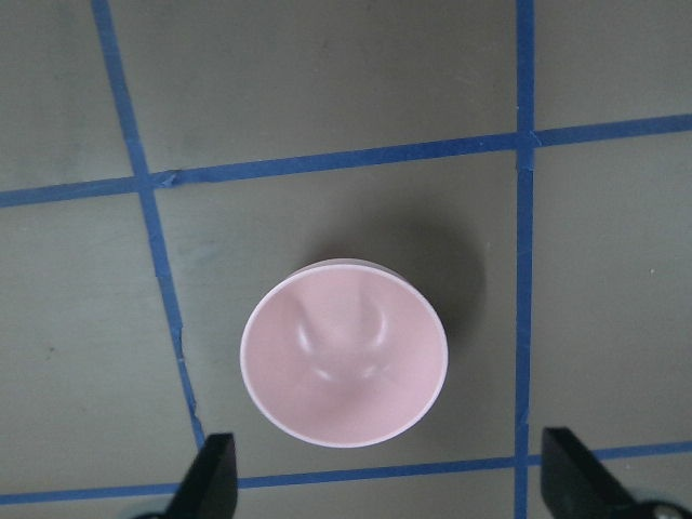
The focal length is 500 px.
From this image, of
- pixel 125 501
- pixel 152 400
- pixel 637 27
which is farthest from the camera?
pixel 125 501

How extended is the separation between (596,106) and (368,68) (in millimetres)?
137

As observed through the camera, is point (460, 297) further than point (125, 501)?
No

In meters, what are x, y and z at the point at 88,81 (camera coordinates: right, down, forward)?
(-0.156, -0.103, 0.294)

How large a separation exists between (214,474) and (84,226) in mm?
255

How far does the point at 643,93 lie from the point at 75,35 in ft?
1.093

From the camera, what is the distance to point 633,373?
354mm

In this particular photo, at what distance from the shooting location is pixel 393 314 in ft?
1.084

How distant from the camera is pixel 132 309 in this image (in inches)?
13.48

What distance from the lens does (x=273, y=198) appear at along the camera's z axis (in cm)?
31.6

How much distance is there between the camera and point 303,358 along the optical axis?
342 millimetres

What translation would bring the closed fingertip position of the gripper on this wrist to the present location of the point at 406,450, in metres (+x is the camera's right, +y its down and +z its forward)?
(0.030, 0.087, 0.219)

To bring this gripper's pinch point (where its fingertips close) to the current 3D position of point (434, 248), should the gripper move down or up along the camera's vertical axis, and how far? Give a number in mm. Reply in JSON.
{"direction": "up", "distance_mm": 65}

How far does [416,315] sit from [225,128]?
0.162 m

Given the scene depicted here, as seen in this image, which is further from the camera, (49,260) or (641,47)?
(49,260)

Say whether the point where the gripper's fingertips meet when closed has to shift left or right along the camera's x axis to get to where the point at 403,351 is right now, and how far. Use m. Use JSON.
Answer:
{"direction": "right", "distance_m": 0.023}

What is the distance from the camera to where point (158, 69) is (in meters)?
0.292

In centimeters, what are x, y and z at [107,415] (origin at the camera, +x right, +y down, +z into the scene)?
(-18.2, 11.9, 37.1)

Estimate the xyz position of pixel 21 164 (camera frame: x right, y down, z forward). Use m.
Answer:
(-0.207, -0.057, 0.310)

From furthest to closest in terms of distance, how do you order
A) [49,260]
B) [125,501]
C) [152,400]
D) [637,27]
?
[125,501] → [152,400] → [49,260] → [637,27]

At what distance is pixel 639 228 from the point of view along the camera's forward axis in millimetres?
320

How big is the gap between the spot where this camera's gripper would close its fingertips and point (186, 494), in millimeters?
68

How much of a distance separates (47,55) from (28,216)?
102 mm

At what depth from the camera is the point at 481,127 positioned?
30.1 centimetres

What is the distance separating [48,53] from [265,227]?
16.0cm

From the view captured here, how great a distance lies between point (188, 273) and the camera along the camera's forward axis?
13.13 inches

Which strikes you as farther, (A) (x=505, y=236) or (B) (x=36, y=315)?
(B) (x=36, y=315)
